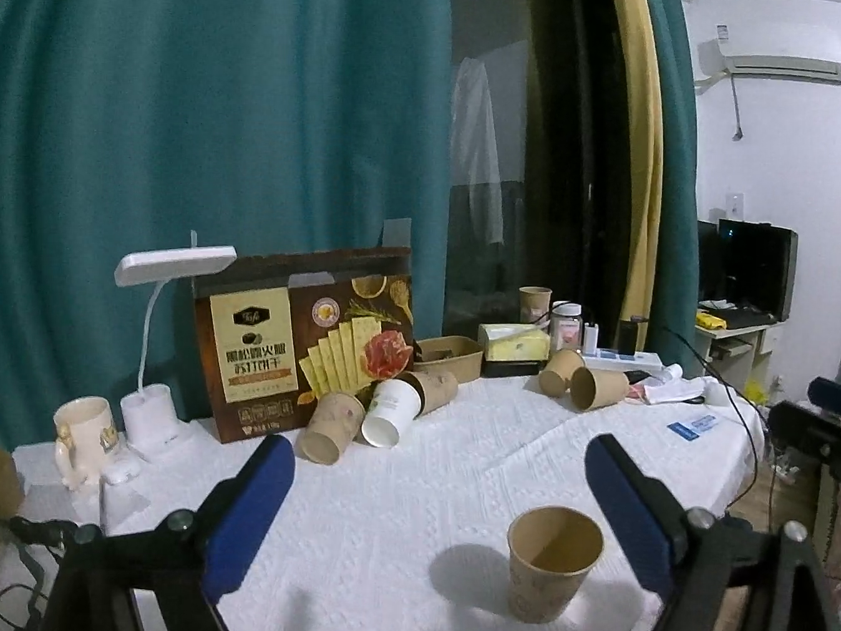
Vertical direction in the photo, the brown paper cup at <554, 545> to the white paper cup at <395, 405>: up.
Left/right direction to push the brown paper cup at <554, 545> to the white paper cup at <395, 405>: left.
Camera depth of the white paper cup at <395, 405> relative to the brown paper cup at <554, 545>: farther.
